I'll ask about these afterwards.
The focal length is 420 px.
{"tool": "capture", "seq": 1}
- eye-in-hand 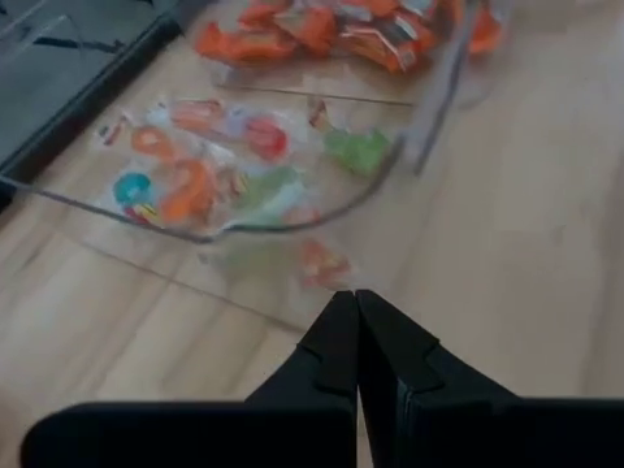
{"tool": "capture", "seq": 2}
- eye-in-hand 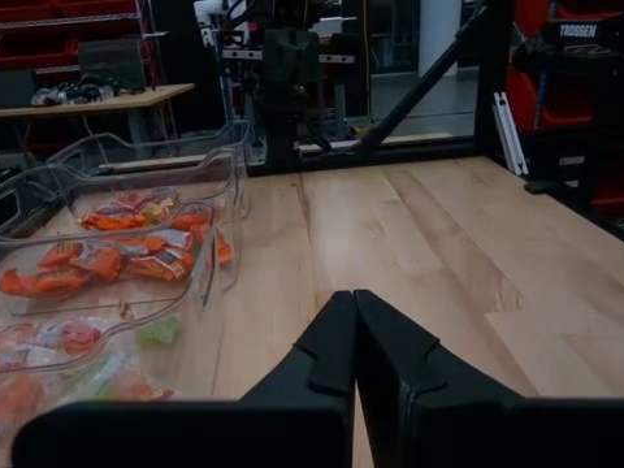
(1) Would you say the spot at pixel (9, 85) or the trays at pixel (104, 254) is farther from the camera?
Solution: spot at pixel (9, 85)
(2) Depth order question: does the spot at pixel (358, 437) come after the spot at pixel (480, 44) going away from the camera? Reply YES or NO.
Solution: NO
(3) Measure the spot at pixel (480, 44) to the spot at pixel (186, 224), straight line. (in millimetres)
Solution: 541
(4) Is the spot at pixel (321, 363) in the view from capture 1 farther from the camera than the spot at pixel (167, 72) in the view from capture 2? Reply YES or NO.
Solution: NO
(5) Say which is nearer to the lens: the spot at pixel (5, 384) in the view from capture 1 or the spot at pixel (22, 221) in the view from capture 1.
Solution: spot at pixel (5, 384) in the view from capture 1
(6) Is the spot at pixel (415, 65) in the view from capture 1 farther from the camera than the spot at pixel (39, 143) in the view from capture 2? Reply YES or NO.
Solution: NO
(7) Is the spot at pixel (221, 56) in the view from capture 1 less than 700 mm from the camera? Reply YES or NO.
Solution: YES
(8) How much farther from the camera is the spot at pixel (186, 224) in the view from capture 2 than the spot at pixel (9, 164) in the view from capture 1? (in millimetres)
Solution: 177
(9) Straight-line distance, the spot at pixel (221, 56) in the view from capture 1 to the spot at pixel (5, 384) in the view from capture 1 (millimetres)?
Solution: 269
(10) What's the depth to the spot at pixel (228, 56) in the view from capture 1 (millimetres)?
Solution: 337
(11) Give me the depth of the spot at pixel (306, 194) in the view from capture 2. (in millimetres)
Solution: 644
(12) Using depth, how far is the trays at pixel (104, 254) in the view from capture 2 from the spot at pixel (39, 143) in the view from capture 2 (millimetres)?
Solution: 3457
